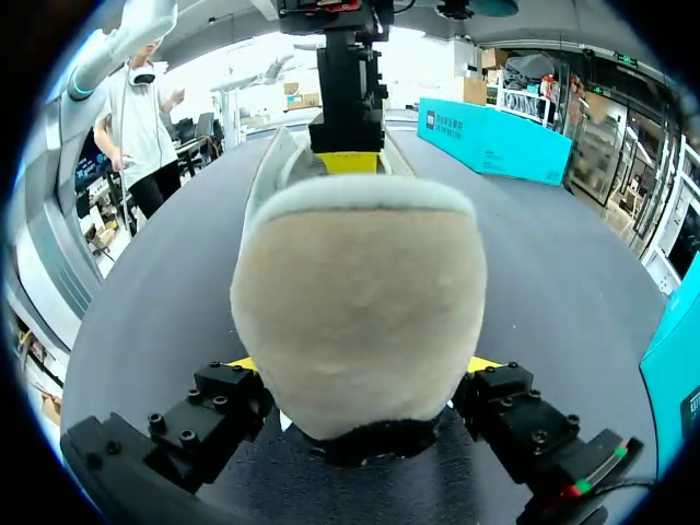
Question: Work out how much farther the spot at pixel (x=422, y=91) lies from the camera than the spot at pixel (x=193, y=362) does. I need it in meters. Answer in a sentence.
Answer: The difference in camera distance, the spot at pixel (x=422, y=91) minus the spot at pixel (x=193, y=362), is 2.930m.

Question: Is the spot at pixel (x=218, y=137) further away from the camera than the spot at pixel (x=376, y=426)?
Answer: Yes.

Question: Figure out whether the spot at pixel (x=254, y=143) or the spot at pixel (x=430, y=166) is nearer the camera. Answer in a sentence.
Answer: Comparing how far the spot at pixel (x=430, y=166) and the spot at pixel (x=254, y=143) are from the camera, the nearer is the spot at pixel (x=430, y=166).

Question: How far does the spot at pixel (x=254, y=115) lie from the point of view of this shot, in meters? Answer in a sentence.
Answer: The estimated depth of the spot at pixel (x=254, y=115) from the camera is 3.257m.

